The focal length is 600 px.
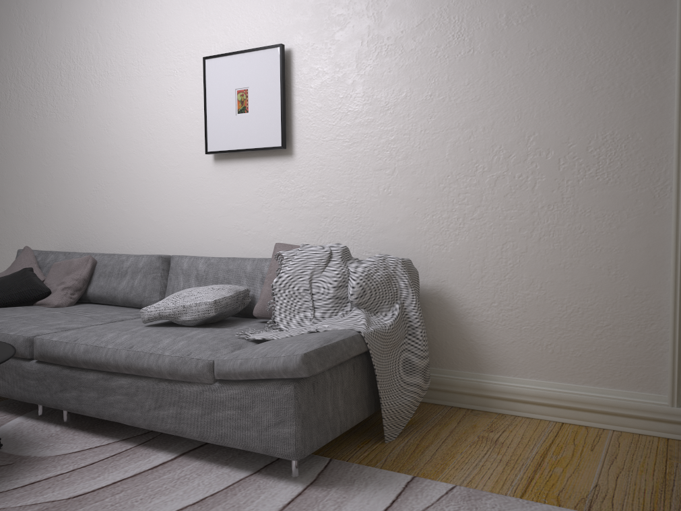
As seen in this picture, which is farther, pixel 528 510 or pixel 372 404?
pixel 372 404

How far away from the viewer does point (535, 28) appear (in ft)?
8.81

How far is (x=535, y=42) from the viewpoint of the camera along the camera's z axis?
8.83 ft

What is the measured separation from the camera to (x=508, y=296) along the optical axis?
282 cm

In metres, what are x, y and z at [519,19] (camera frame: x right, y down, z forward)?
(0.82, -1.09, 2.72)

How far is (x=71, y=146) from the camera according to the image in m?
4.35

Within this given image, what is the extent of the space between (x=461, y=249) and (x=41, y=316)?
2.23 metres

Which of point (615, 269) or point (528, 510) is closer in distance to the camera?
point (528, 510)

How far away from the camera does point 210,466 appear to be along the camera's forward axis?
90.9 inches

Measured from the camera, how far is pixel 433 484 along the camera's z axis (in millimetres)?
2104

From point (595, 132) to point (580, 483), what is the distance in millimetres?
1463

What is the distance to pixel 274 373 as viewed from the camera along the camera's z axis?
2087mm

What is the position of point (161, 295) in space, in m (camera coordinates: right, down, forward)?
(-1.03, 0.23, 3.50)

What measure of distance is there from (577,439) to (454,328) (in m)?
0.77

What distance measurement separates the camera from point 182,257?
11.4 feet

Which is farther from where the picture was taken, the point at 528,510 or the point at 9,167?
the point at 9,167

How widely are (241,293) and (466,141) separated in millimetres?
1340

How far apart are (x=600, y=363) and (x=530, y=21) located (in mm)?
1585

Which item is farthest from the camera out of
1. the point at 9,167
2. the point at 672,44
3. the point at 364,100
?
the point at 9,167

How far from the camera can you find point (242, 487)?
2118 millimetres

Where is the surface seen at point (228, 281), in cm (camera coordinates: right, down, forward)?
(-60, 14, 324)

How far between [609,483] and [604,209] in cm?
115

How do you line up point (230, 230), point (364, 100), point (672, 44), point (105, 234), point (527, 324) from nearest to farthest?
point (672, 44), point (527, 324), point (364, 100), point (230, 230), point (105, 234)
